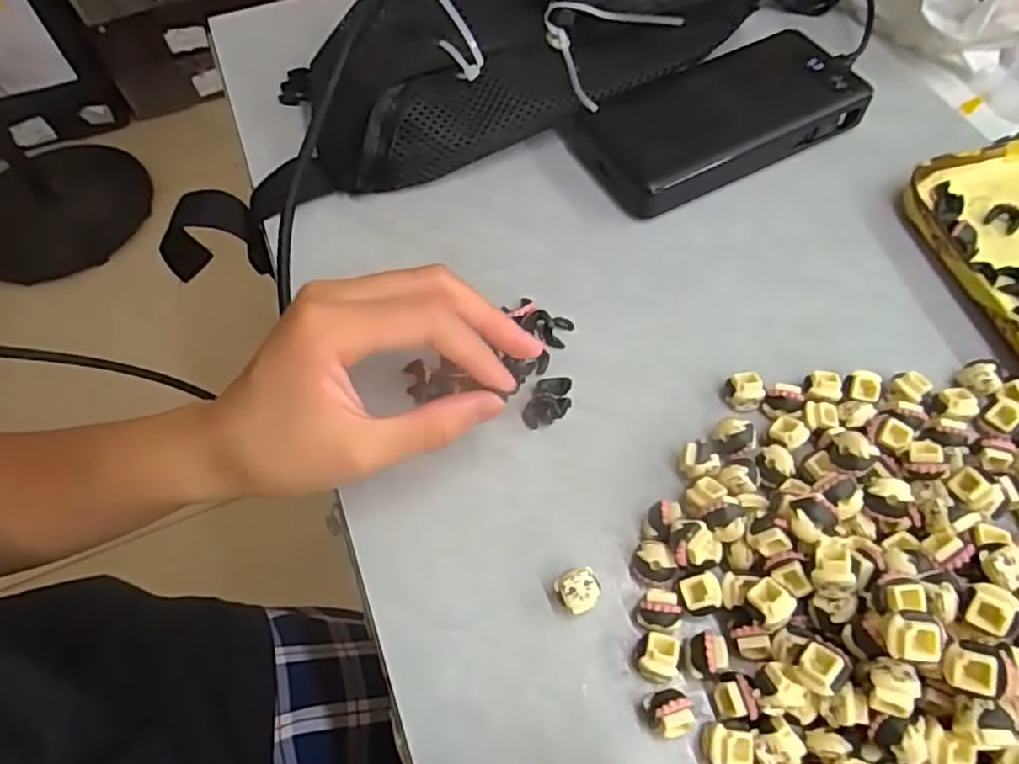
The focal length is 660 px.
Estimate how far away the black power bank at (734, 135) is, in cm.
37.7
